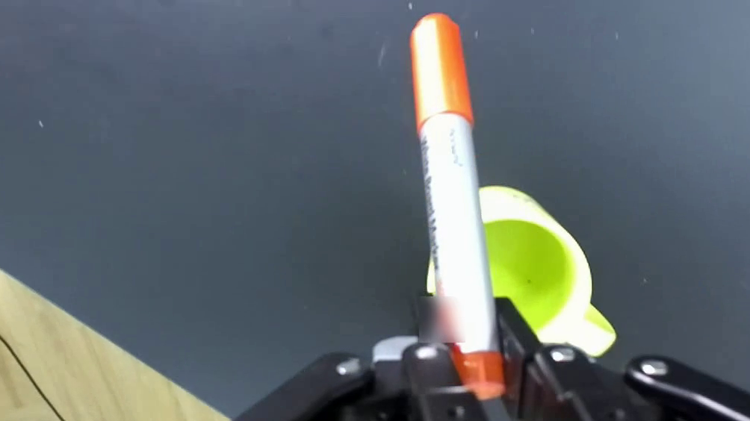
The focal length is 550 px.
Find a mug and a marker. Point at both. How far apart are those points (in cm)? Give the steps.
Mug: at (554, 312), depth ≈ 31.0 cm
Marker: at (441, 92), depth ≈ 18.6 cm
Difference in the image plane ≈ 11.7 cm
Depth difference = 31.0 - 18.6 = 12.4 cm
Total distance = √(difference in the image plane² + depth difference²) = √(11.7² + 12.4²) = 17.0 cm
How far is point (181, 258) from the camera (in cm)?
42.1
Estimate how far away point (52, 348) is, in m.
1.35
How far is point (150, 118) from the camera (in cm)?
39.1
